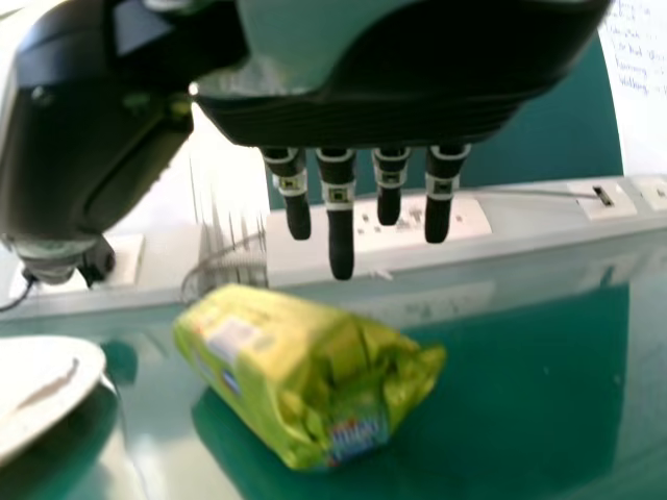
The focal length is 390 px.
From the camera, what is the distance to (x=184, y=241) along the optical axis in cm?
52.9

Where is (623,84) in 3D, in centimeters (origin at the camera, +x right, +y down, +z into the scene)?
(52.6, -32.7, 62.4)

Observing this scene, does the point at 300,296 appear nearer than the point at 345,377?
No

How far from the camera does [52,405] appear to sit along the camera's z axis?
15.8 centimetres

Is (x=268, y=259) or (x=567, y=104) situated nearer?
(x=268, y=259)

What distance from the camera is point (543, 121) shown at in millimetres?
606

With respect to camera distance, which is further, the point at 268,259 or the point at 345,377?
the point at 268,259

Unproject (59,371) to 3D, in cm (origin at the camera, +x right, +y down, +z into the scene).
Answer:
(-20.0, 8.1, 21.3)

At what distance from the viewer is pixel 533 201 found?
1.802 ft

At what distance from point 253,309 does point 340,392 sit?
5.5 centimetres

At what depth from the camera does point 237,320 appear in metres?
0.144

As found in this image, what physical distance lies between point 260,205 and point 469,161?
332mm

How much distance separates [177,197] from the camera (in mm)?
569

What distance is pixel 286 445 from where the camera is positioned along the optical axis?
0.323ft

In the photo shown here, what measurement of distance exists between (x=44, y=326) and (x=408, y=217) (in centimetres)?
51.8

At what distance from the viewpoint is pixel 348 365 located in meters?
0.110

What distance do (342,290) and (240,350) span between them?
32.8 cm

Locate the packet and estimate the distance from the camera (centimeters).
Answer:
[303,365], 10.4 centimeters
